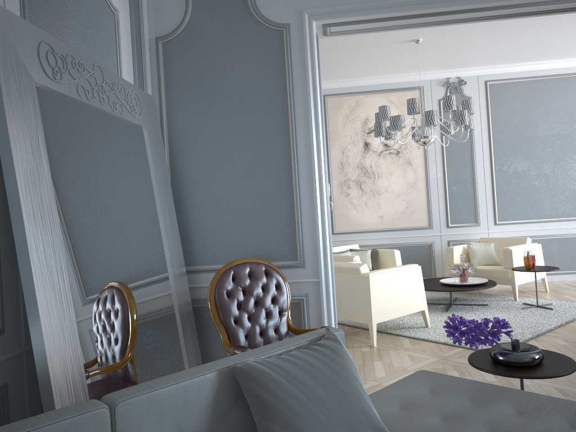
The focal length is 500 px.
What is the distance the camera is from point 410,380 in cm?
199

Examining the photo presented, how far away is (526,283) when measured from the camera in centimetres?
619

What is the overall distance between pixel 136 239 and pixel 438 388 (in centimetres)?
146

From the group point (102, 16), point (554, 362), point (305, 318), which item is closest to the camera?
point (554, 362)

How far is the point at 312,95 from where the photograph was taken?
294cm

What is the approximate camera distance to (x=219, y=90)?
2.99 meters

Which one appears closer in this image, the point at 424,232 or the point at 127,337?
the point at 127,337

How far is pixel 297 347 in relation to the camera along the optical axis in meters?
1.49

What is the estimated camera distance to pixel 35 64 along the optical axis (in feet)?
5.73

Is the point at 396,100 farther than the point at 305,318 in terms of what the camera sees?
Yes

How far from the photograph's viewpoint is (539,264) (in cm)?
552

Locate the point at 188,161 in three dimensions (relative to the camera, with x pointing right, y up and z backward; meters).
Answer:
(-0.60, 0.28, -3.01)

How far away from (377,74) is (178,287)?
4512 mm

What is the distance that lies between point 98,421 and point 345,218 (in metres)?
5.58

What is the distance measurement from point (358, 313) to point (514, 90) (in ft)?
13.2

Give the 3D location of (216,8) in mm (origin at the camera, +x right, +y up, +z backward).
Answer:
(-430, 1195, -2992)

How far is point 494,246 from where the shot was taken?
19.1 ft

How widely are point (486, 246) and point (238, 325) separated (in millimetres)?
4082

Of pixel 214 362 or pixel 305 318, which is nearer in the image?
pixel 214 362

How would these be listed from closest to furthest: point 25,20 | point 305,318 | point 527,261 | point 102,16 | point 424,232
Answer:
point 25,20
point 102,16
point 305,318
point 527,261
point 424,232

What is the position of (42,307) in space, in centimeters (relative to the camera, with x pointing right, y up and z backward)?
(-75, -31, -153)

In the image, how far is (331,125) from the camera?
6547mm

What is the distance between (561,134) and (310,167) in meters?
4.71
